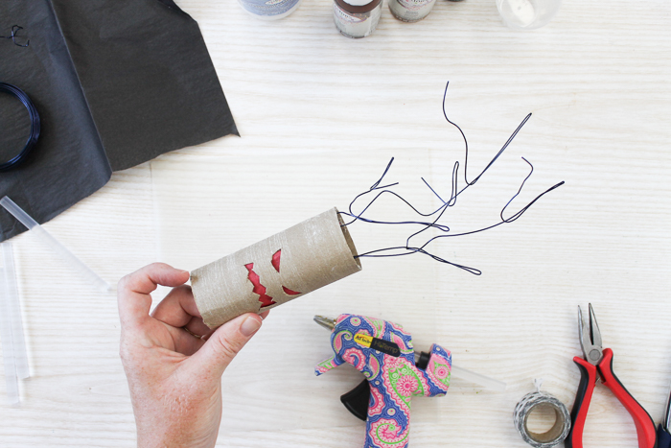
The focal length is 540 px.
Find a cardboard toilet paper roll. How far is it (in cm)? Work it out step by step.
Pixel: (275, 269)
Edges: (196, 303), (350, 238)
Size in the image = sqrt((350 - 196)^2 + (303 - 238)^2) = 167 px
Actual size ≈ 10.0 cm
Distance = focal length * actual size / size in the image = 540 * 10.0 / 167 = 32.3 cm
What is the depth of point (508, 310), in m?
0.439
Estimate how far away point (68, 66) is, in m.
0.445
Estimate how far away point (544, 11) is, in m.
0.457
